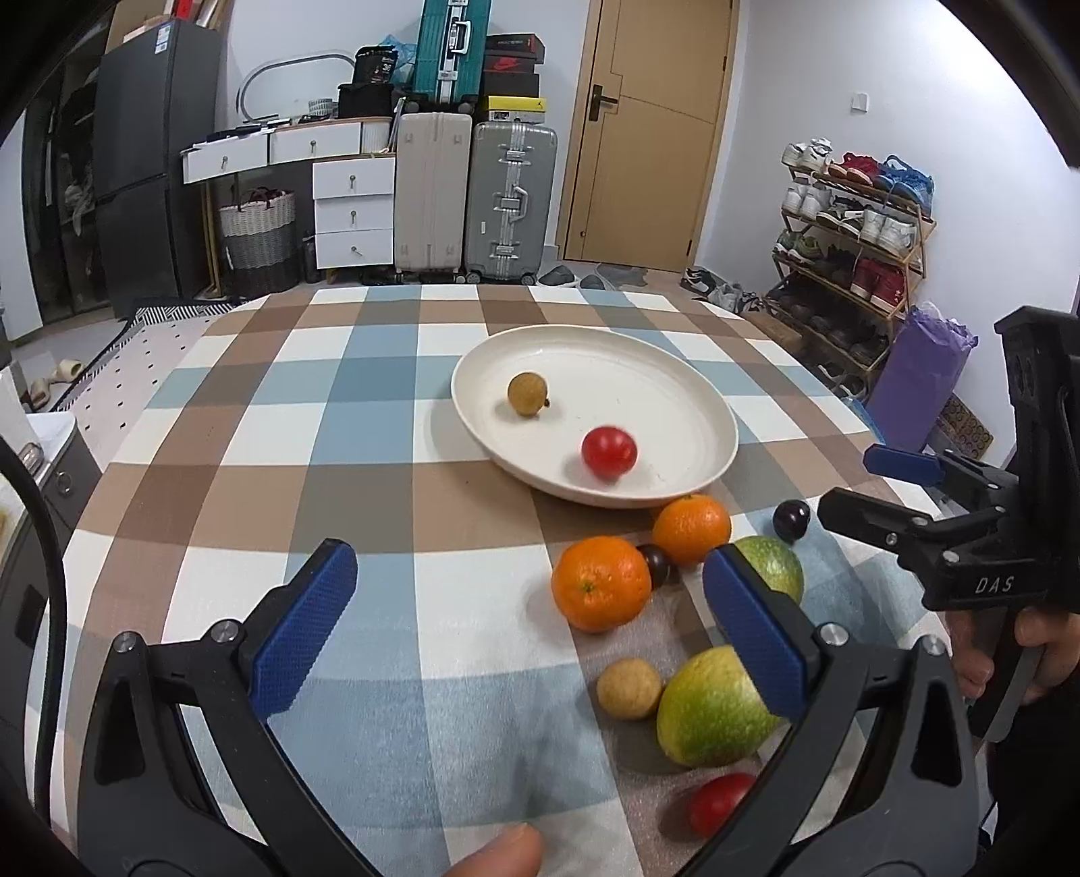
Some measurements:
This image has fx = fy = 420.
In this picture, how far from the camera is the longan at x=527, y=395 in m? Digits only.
0.289

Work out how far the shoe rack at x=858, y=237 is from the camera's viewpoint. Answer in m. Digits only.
1.095

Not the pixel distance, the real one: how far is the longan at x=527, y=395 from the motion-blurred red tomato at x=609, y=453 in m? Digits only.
0.078

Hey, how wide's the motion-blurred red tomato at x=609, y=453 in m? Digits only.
0.032

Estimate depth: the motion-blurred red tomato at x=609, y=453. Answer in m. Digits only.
0.241

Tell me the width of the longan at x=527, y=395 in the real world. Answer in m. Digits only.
0.030

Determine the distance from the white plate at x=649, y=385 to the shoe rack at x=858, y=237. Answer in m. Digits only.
1.535

